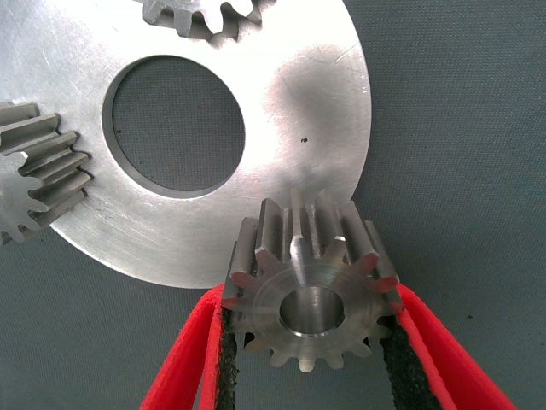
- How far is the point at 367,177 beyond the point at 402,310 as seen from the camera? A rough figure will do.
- From the camera, the point at 367,177 is more distant than the point at 402,310 by 2 inches.
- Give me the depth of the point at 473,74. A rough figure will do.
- Measured from the camera, the point at 473,74 is 4 inches away.
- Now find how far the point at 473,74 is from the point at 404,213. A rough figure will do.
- The estimated distance from the point at 473,74 to the point at 404,213 is 2 inches.
